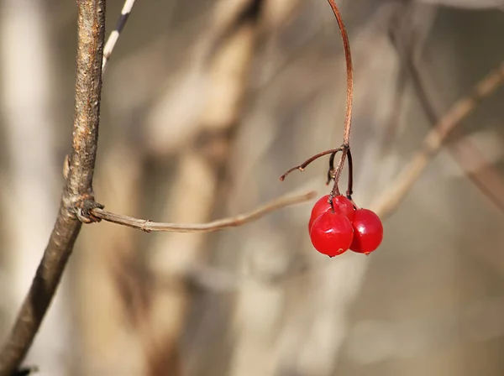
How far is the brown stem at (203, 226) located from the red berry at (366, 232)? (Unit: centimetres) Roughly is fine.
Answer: 4 centimetres
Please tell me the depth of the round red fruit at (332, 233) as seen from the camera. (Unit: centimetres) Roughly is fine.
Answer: 17 centimetres
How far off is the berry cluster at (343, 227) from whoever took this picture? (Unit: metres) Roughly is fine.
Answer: 0.17 metres
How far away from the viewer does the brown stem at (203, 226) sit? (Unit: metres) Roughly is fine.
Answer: 0.16 metres
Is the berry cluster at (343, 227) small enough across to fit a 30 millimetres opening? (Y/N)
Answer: Y
